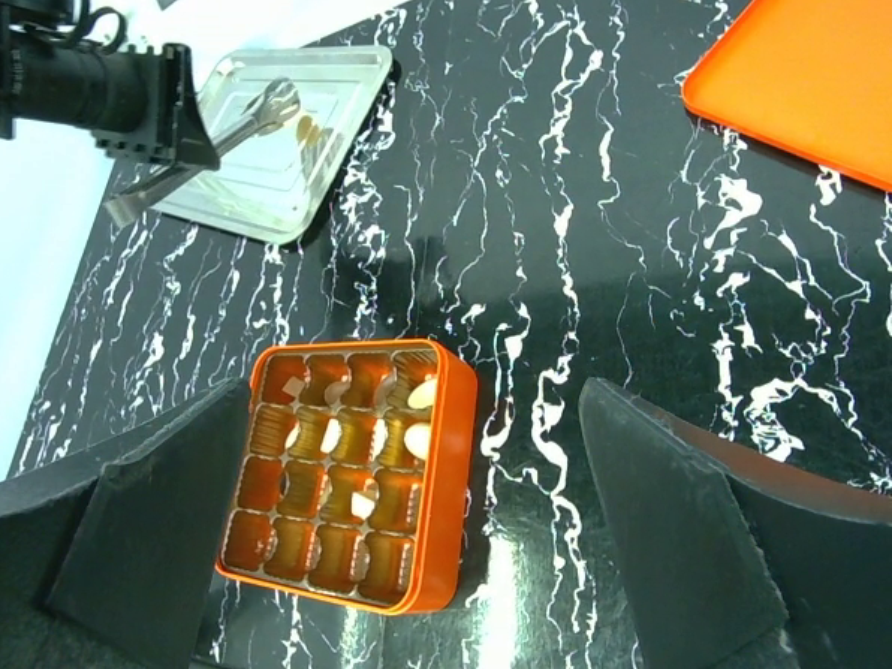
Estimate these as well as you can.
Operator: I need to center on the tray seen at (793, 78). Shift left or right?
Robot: Right, that's it.
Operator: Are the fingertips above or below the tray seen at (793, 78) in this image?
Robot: The fingertips appear below the tray seen at (793, 78) in the image.
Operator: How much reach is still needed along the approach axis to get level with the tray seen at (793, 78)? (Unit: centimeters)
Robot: 31.7 cm from the fingertips.
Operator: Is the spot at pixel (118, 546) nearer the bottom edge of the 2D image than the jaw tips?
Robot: Yes.
